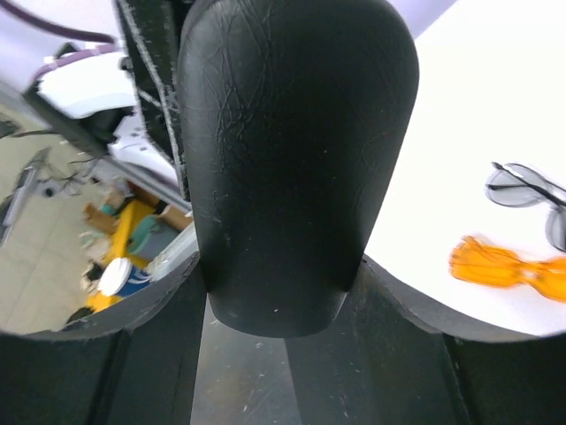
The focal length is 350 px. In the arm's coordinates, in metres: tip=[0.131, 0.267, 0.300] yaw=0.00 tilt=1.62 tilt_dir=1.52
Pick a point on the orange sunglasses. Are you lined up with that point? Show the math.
Orange sunglasses: at (504, 266)
Going straight down, the gripper lands at: (499, 401)
Error right in the image ≈ 0.054 m
Error up in the image ≈ 0.115 m
Image right, in the arm's axes = (cos(yaw), sin(yaw)) = (cos(0.00), sin(0.00)) = (1.000, 0.000)
Image up, in the arm's axes = (-sin(yaw), cos(yaw)) = (0.000, 1.000)
Move = error right · image right + error up · image up = 0.054 · (1.000, 0.000) + 0.115 · (0.000, 1.000) = (0.054, 0.115) m
Goal = tip + move = (0.131, 0.267) + (0.054, 0.115) = (0.185, 0.382) m
Length of the move = √(0.054² + 0.115²) = 0.127 m
Lined up (within 0.02 m)? 0.127 ≥ 0.02, so no
